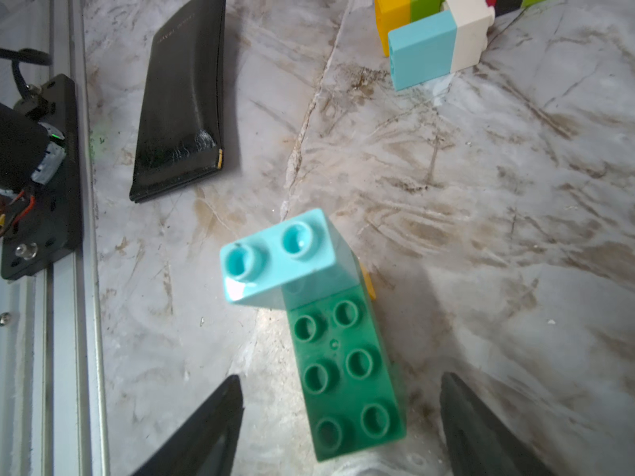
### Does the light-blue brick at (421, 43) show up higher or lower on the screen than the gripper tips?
higher

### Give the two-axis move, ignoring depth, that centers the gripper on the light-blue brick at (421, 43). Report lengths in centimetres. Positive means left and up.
[-4.6, 11.3]

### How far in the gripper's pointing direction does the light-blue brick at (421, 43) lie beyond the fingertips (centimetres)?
13.0

